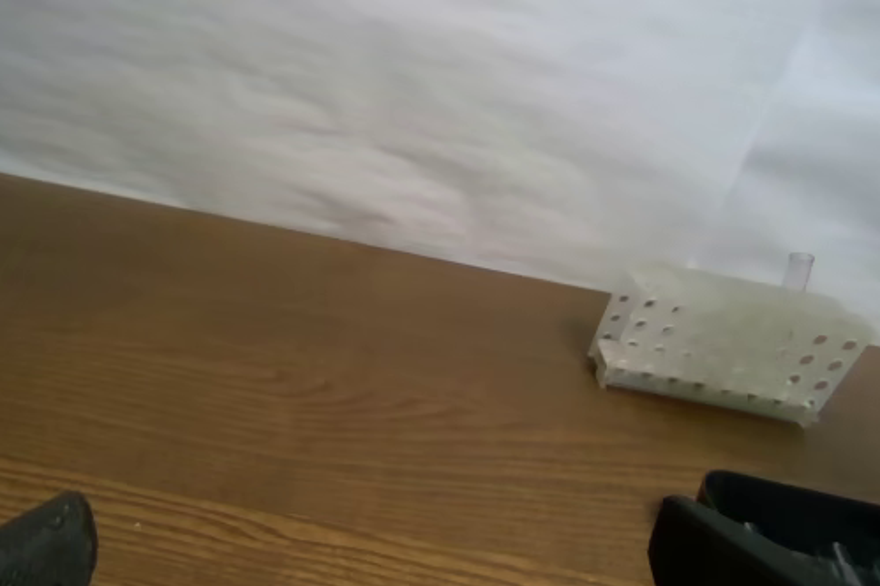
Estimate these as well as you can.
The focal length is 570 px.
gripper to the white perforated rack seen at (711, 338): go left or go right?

right

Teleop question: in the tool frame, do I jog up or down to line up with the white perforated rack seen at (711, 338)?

down

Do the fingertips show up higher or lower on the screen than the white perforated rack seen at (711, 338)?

lower

